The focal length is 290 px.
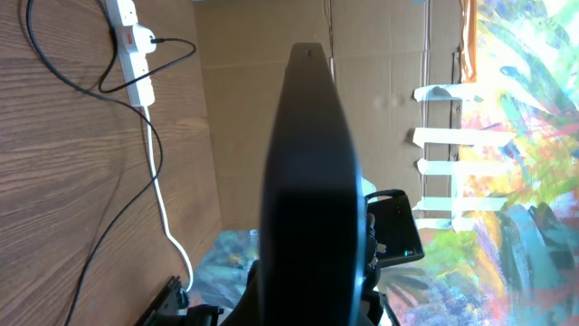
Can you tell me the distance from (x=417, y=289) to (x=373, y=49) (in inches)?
36.15

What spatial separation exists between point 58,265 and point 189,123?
0.536 metres

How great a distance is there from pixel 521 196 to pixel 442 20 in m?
0.678

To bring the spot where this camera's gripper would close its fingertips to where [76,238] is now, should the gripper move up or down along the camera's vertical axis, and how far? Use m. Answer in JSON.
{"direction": "down", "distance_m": 0.079}

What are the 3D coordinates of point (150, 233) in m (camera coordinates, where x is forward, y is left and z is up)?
(0.639, 0.305, -0.152)

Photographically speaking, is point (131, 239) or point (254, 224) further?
point (254, 224)

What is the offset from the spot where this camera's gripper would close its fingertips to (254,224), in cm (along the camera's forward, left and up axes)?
(103.4, 13.6, -19.8)

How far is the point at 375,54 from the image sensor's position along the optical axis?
3.153 feet

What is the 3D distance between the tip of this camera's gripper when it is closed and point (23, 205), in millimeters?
429

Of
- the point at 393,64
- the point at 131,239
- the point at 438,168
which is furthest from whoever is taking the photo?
the point at 438,168

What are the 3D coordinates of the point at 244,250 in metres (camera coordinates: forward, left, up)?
(1.160, 0.180, -0.342)

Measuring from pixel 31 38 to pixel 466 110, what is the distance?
3.643ft

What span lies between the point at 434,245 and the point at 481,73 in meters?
0.627

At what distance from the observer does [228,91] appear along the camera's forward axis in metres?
1.017

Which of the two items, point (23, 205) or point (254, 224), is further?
point (254, 224)

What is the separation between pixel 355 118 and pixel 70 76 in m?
0.797

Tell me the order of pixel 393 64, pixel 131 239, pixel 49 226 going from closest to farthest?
1. pixel 49 226
2. pixel 131 239
3. pixel 393 64

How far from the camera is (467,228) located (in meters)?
1.078

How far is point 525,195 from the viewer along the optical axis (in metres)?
1.038

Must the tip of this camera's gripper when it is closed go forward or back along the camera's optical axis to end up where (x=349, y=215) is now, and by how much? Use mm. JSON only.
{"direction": "back", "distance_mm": 47}

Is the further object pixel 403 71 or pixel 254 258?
pixel 254 258

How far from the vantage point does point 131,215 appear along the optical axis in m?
0.575

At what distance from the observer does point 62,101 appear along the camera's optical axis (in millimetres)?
430

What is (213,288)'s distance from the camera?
120.9cm

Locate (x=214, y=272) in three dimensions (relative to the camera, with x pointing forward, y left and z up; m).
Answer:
(1.191, 0.307, -0.440)

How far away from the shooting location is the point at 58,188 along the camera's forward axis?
0.414 metres

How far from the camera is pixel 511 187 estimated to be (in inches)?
40.72
